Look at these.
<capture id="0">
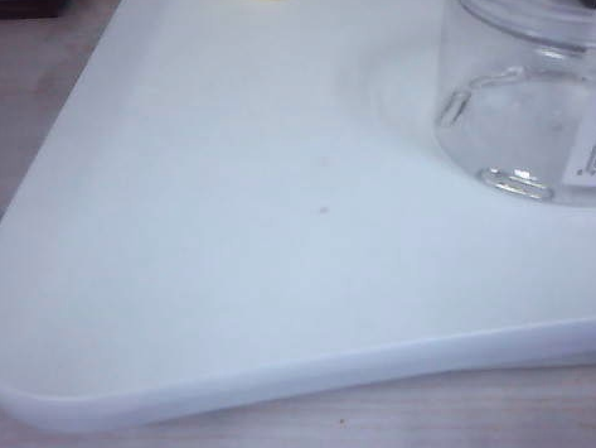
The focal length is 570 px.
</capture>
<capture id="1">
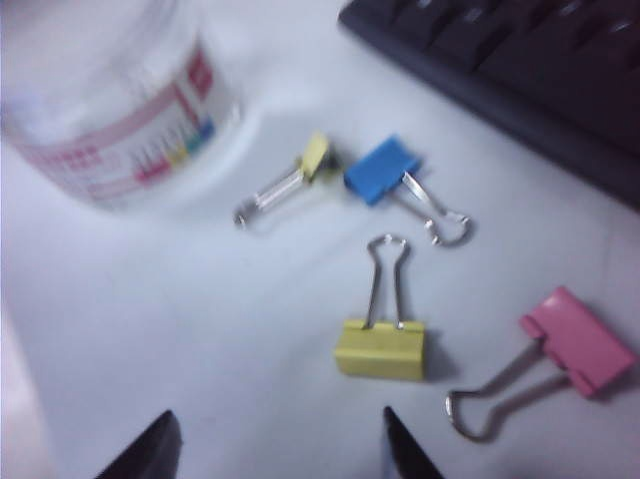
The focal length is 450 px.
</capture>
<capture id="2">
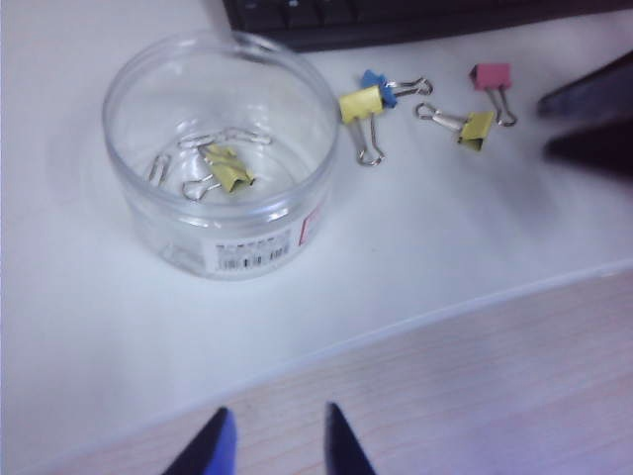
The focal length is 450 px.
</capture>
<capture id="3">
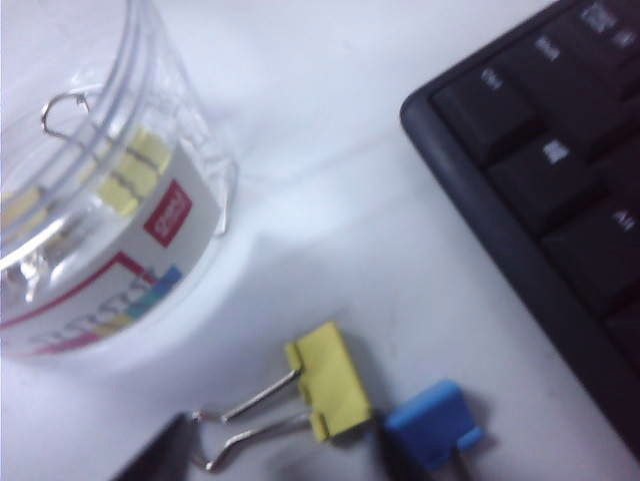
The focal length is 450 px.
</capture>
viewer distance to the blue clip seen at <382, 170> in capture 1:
17 centimetres
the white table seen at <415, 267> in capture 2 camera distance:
25 centimetres
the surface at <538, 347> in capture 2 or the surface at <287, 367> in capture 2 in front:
The surface at <287, 367> in capture 2
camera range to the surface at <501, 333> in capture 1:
13 centimetres
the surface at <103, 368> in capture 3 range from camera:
13 centimetres
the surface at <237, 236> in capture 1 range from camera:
18 centimetres
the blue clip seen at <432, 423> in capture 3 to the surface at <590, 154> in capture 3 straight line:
8 centimetres
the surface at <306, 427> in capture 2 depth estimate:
25 centimetres
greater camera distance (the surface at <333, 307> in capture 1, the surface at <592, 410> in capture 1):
The surface at <333, 307> in capture 1
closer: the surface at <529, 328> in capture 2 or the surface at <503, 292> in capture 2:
The surface at <503, 292> in capture 2
